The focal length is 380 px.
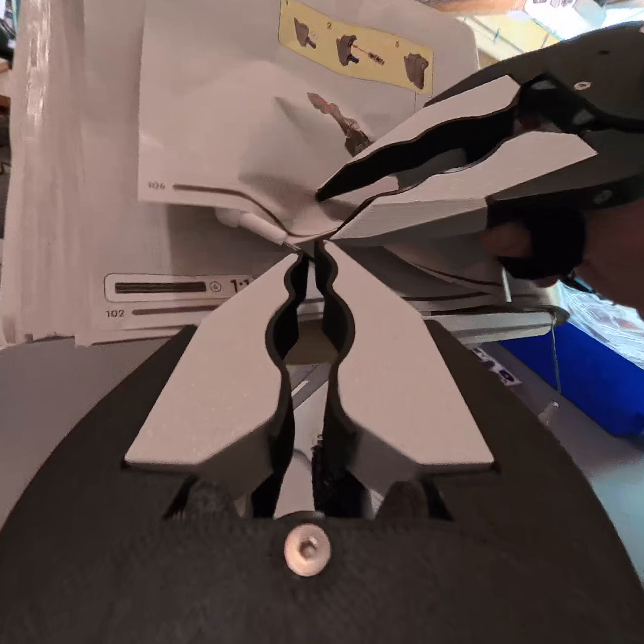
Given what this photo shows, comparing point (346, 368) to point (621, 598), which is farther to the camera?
point (346, 368)

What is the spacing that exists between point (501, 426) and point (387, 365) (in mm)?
24

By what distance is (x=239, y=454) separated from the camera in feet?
0.225

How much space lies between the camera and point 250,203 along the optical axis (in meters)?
0.154

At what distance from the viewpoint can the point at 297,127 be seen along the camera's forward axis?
0.175 metres

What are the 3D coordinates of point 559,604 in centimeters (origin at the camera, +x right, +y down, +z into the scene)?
(2.8, 3.3, 4.9)

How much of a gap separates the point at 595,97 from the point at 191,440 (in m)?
0.181

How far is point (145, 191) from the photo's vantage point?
132 millimetres

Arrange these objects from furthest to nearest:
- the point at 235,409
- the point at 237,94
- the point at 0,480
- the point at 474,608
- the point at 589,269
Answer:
1. the point at 0,480
2. the point at 589,269
3. the point at 237,94
4. the point at 235,409
5. the point at 474,608

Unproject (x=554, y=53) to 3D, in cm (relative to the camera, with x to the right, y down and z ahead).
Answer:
(10.2, -11.9, 15.9)

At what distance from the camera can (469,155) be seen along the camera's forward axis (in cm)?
17.8

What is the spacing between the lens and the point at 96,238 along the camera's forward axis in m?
0.130

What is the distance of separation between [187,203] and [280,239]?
3.9 cm

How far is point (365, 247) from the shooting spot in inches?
7.15

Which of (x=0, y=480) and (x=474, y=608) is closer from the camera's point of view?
(x=474, y=608)

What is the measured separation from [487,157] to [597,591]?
14.1 centimetres

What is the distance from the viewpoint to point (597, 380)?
0.555 meters

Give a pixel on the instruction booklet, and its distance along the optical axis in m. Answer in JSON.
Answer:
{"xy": [225, 107], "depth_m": 0.156}
